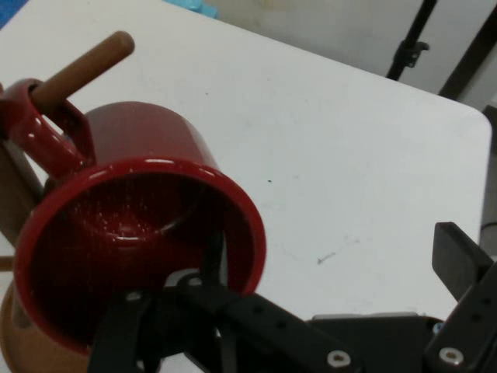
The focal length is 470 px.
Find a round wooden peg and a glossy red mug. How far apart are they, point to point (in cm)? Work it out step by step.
Round wooden peg: pixel (81, 68), depth ≈ 17.6 cm
Glossy red mug: pixel (140, 226), depth ≈ 26.5 cm
Difference in the image plane ≈ 6.6 cm
Depth difference = 26.5 - 17.6 = 8.9 cm
Straight-line distance = sqrt(difference in the image plane^2 + depth difference^2) = sqrt(6.6^2 + 8.9^2) = 11.1 cm
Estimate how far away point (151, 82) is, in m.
0.55
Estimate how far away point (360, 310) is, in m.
0.43
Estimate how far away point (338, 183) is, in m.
0.50
